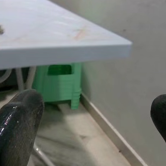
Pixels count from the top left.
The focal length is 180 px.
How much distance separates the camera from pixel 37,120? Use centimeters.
Approximately 9.4 cm.

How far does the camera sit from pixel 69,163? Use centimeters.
Approximately 91.9 cm.

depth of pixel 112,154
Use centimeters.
Approximately 100.7 cm.

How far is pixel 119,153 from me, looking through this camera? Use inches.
Approximately 40.2 in.

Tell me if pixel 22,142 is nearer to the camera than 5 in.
Yep.

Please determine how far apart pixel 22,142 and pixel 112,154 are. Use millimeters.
Approximately 1031 mm.

